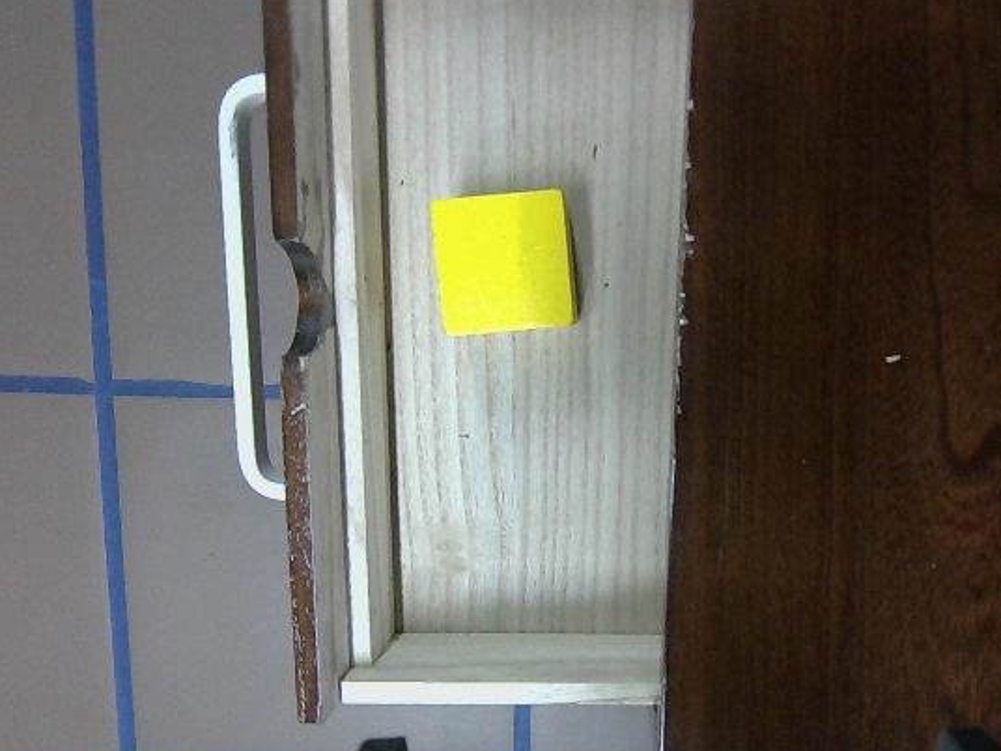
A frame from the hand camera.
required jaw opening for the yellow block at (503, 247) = 5 cm
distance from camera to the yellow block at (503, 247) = 32 cm
